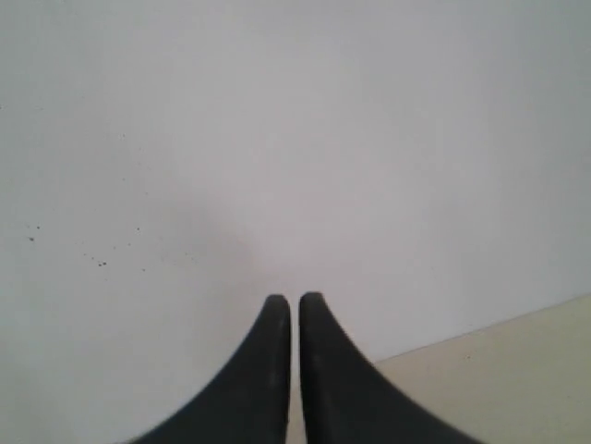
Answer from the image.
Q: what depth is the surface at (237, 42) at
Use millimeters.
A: 625 mm
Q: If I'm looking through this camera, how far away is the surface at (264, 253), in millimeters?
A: 705 mm
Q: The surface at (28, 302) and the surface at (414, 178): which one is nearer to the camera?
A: The surface at (414, 178)
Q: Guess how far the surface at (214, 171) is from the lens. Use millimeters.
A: 683 mm
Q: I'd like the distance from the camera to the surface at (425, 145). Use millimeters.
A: 613 mm
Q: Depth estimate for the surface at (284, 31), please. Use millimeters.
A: 609 mm
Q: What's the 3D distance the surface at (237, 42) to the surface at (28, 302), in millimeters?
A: 601 mm
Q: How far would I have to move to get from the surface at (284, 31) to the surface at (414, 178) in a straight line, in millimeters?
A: 263 mm
